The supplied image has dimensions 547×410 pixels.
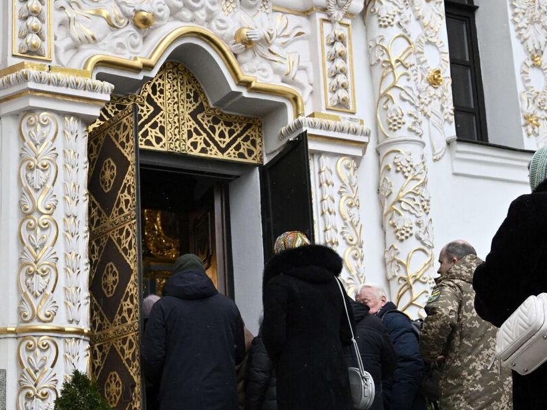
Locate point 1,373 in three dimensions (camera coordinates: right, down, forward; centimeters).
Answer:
(-177, 110, 701)

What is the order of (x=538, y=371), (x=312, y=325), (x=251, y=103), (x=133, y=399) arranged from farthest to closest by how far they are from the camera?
1. (x=251, y=103)
2. (x=133, y=399)
3. (x=312, y=325)
4. (x=538, y=371)

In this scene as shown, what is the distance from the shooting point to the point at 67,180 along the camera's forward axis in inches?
302

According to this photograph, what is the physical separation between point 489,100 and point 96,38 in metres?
4.43

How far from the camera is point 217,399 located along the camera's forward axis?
21.8ft

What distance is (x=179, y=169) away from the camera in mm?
8889

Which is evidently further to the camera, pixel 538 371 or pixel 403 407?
pixel 403 407

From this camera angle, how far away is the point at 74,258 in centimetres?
755

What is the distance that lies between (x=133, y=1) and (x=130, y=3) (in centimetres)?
5

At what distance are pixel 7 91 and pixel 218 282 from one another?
2.53m

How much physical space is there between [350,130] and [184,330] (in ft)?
9.81

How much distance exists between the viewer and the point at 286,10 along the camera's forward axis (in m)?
9.33

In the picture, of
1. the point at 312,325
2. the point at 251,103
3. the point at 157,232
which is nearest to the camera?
the point at 312,325

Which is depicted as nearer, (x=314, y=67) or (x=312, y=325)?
(x=312, y=325)

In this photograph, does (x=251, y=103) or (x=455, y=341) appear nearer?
(x=455, y=341)

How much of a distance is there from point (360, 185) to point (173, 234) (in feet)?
7.56

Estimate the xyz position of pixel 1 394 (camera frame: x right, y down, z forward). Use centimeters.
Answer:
(-175, 122, 692)

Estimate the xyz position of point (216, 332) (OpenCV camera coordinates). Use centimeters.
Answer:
(-36, 81, 685)

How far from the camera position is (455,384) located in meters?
6.26

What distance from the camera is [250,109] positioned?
9144 millimetres

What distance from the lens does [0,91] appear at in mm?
7644

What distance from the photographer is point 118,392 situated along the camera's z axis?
756cm

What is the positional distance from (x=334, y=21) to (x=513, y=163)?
2.24 m
